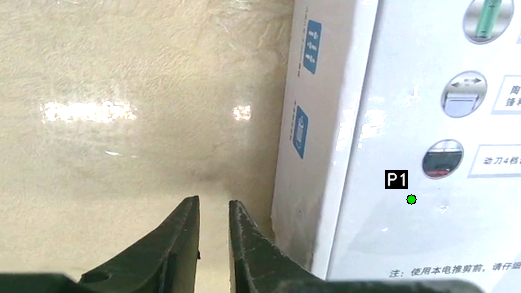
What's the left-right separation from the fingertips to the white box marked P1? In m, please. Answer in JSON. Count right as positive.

{"right_m": 0.063}

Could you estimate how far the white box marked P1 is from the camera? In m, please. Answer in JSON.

{"answer_m": 0.110}

